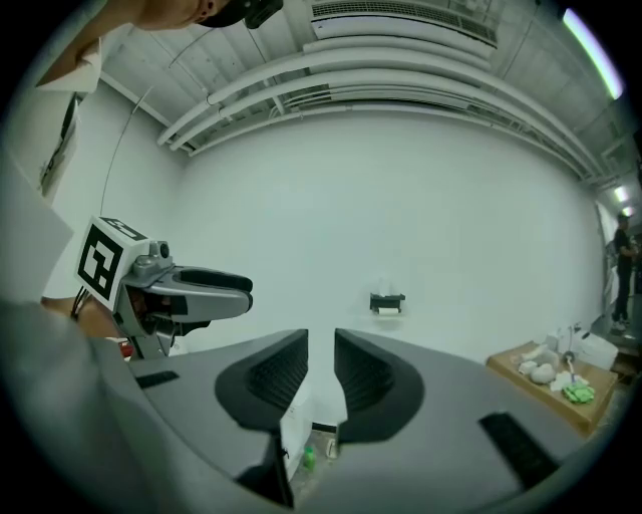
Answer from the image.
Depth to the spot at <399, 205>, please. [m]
The spot at <399, 205> sits about 0.81 m away.
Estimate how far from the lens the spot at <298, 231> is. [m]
The depth is 0.91 m.
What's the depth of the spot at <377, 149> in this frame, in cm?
Around 87 cm.
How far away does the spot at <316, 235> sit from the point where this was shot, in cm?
Close to 88 cm.
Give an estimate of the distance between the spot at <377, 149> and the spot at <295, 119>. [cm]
approx 78 cm
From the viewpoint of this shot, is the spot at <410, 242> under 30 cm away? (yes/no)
no
